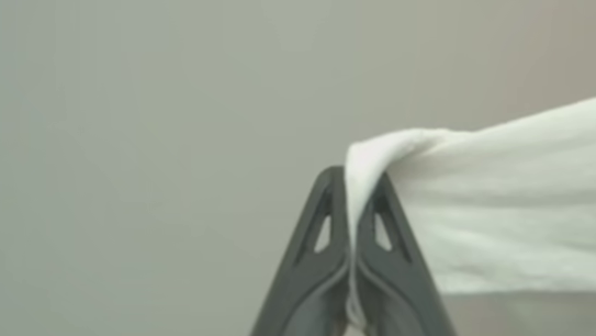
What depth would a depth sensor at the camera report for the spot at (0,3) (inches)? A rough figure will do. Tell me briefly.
Close to 11 inches.
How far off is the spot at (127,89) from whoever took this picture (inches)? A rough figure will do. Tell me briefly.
That's 12 inches.
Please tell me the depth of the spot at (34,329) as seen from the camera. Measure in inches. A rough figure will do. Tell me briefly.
14 inches.
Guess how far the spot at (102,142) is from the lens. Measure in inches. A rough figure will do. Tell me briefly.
About 13 inches from the camera.
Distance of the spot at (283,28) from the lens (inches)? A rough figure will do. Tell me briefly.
About 12 inches.
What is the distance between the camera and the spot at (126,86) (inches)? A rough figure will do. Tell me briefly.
I'd say 12 inches.
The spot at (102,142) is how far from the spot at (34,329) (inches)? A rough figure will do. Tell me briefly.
The distance is about 5 inches.
